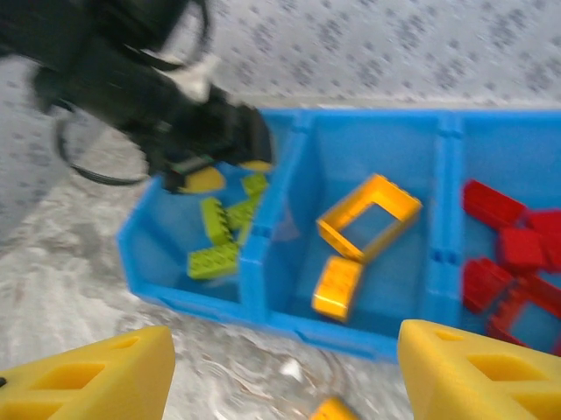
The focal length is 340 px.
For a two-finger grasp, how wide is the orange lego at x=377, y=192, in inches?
Around 2.8 in, I'd say.
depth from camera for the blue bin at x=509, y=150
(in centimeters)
35.0 cm or so.
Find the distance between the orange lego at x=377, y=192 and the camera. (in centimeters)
Approximately 41.8 cm.
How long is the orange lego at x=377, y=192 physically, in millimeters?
It measures roughly 104 mm.
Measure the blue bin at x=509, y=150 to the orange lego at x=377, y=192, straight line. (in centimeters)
Approximately 14.2 cm.
